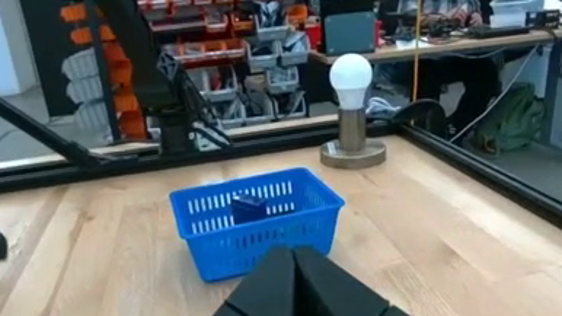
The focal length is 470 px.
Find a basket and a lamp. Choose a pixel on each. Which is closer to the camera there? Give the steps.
Basket: pixel (227, 245), depth ≈ 42.5 cm
Lamp: pixel (350, 152), depth ≈ 69.0 cm
Comparison: 42.5 < 69.0
Closer: basket
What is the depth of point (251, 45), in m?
2.337
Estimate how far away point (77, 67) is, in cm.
274.1
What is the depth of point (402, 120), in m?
0.792
